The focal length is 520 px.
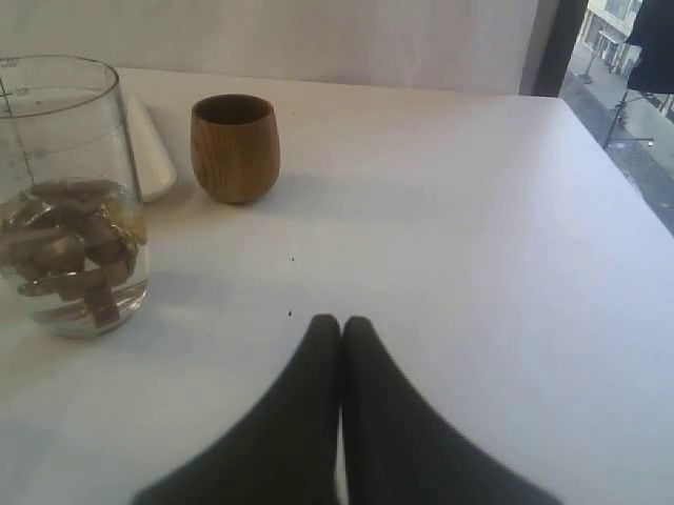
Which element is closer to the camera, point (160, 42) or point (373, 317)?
point (373, 317)

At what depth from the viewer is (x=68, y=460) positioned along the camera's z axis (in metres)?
0.27

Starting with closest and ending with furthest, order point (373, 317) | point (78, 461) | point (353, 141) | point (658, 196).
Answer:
point (78, 461)
point (373, 317)
point (353, 141)
point (658, 196)

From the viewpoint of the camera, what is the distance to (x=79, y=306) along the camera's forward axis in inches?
12.15

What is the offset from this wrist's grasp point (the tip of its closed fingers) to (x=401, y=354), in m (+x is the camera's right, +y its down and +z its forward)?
(0.040, 0.046, 0.211)

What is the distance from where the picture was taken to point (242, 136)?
41.5 centimetres

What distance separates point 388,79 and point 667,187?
1735mm

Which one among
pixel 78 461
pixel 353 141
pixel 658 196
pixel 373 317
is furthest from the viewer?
pixel 658 196

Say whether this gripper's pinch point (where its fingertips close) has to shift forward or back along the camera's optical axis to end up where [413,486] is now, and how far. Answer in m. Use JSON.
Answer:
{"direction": "back", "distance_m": 0.062}

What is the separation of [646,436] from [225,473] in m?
0.31

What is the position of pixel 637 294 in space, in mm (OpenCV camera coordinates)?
(223, 48, 388)

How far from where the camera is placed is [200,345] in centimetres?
33.0

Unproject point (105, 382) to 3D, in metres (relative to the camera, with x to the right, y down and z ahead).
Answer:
(-0.134, 0.089, 0.304)

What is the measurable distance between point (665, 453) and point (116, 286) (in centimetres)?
32.4

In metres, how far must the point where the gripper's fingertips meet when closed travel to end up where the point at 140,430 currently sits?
0.21

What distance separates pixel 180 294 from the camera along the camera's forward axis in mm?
367

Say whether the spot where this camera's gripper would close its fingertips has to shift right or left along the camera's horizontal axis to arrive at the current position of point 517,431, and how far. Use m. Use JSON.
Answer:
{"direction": "right", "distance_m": 0.099}

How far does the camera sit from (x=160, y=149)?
1.646ft

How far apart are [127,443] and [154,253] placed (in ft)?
0.53

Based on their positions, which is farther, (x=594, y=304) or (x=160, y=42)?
(x=160, y=42)

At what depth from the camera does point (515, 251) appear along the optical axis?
424 mm

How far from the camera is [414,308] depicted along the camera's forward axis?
0.36m

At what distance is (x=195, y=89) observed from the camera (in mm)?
684

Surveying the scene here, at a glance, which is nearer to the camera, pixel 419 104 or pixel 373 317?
pixel 373 317

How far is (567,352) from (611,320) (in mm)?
52

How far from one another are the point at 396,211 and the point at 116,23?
49.6cm

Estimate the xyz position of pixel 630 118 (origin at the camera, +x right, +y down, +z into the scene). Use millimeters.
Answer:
(1387, -526, 2470)
